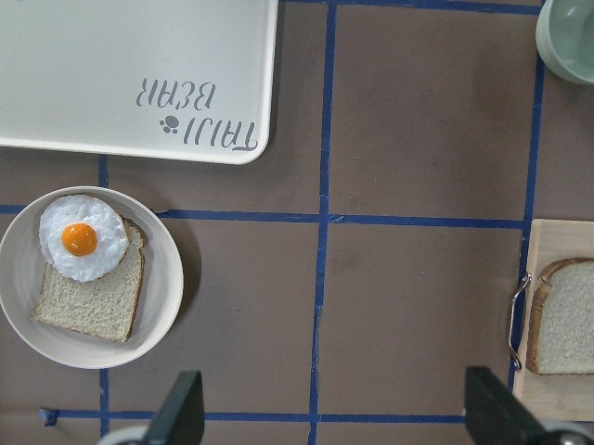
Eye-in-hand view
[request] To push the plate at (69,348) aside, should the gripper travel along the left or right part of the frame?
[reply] left
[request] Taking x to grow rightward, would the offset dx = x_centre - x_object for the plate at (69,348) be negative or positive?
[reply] positive
